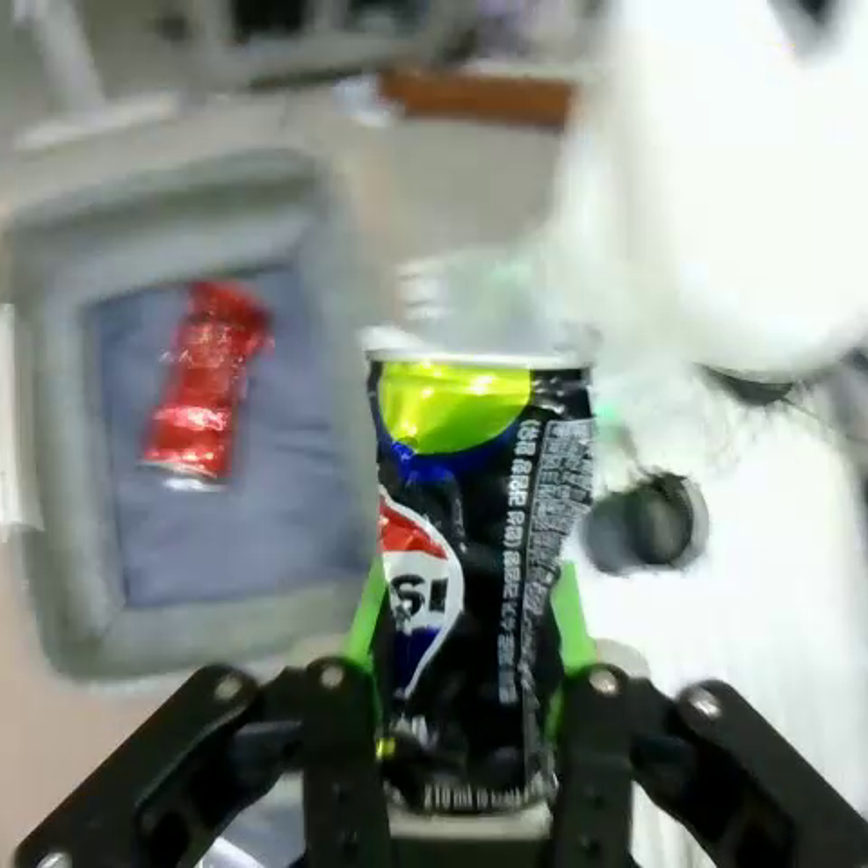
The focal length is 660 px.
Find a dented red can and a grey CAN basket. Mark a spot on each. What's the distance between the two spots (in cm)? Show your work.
Dented red can: at (203, 380), depth: about 38.2 cm
Grey CAN basket: at (58, 543), depth: about 35.2 cm
Difference in the image plane: about 13.1 cm
Depth difference = 38.2 - 35.2 = 3.0 cm
Distance = sqrt(difference in the image plane^2 + depth difference^2) = sqrt(13.1^2 + 3.0^2) = 13.4 cm
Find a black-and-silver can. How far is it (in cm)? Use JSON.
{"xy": [474, 543], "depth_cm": 12.4}
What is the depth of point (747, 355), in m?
0.271
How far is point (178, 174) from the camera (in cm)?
35.2
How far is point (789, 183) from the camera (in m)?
0.227
